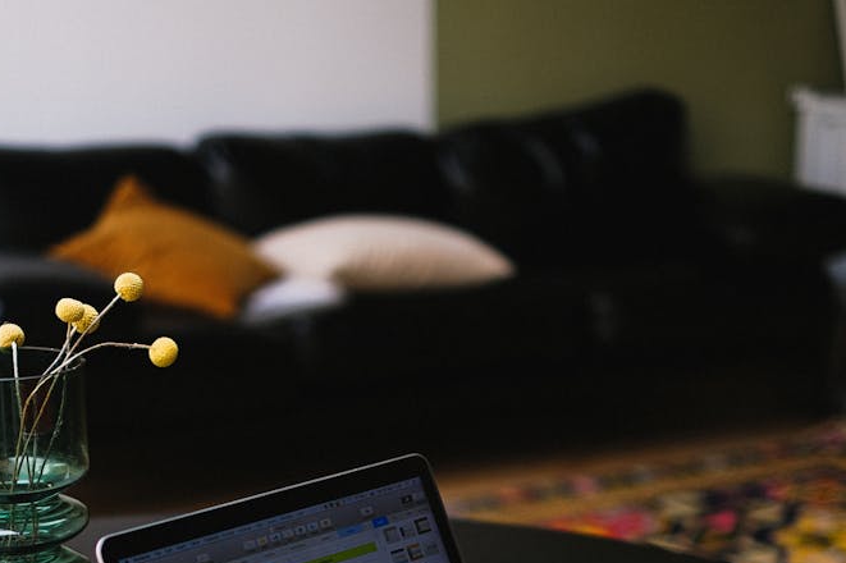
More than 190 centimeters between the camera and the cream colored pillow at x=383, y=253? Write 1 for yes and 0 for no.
1
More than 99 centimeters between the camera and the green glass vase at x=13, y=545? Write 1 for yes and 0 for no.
1
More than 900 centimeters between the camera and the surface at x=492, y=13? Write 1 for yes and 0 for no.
0
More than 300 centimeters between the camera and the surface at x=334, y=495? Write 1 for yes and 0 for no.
0
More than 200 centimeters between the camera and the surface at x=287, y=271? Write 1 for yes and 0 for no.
1
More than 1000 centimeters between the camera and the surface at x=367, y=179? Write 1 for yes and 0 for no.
0
